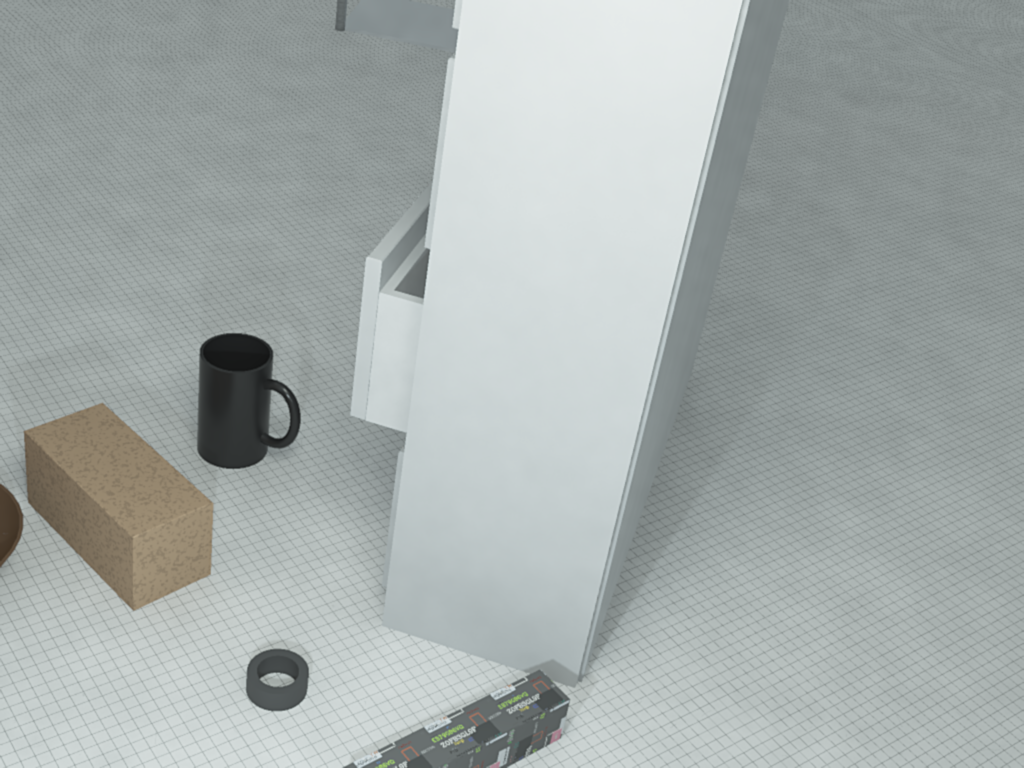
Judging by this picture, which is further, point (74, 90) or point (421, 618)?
point (74, 90)

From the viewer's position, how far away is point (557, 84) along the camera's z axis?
874 mm

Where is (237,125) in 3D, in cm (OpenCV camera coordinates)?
(-36.6, -34.5, 188.7)

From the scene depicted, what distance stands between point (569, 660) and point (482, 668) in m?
0.072

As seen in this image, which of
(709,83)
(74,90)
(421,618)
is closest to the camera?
(709,83)

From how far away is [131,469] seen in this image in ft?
3.780

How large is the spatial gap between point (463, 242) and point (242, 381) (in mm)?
368

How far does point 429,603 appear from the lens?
1.130m

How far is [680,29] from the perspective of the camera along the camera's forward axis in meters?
0.834

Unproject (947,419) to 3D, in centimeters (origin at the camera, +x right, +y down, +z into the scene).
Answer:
(47.5, 3.9, 154.3)

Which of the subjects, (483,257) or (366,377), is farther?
(366,377)

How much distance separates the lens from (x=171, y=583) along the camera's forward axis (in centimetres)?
114.7

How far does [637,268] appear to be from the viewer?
923mm

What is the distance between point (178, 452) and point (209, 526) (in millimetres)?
179

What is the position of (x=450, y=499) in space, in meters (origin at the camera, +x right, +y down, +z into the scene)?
(-0.046, 0.087, 1.069)

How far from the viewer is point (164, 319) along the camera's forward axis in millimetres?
1481

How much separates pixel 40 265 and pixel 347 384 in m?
0.381

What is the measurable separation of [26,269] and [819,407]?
867 millimetres

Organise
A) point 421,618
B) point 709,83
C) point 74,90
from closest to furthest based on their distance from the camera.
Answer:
1. point 709,83
2. point 421,618
3. point 74,90

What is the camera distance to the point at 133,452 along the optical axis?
46.08 inches

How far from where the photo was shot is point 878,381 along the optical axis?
5.209 feet

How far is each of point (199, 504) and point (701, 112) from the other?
1.720 ft
